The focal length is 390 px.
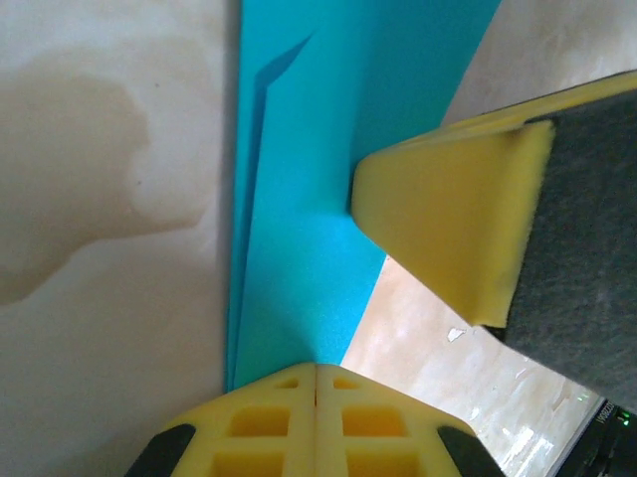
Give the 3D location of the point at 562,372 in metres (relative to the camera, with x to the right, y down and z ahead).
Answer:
(0.040, 0.021, 0.061)

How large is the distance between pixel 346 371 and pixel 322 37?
68 mm

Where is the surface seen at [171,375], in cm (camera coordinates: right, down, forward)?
(-2.6, 2.4, 7.1)

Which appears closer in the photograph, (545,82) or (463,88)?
(463,88)

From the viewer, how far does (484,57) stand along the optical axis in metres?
0.107

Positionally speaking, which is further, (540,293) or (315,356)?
(315,356)

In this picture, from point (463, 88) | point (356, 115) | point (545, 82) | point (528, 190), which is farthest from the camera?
point (545, 82)

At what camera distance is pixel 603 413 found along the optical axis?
344mm

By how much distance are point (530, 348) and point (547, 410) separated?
22.7cm

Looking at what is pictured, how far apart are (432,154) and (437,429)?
0.149ft

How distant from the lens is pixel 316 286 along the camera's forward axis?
0.087m

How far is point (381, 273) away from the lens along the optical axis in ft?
0.337

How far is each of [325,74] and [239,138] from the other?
0.86 inches

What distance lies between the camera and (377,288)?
10.3 cm

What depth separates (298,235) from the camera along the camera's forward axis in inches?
3.16

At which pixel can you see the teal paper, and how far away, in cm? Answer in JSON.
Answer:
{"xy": [299, 199], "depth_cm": 7.8}

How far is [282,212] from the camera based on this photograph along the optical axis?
7.6 centimetres

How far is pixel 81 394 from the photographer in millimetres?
62
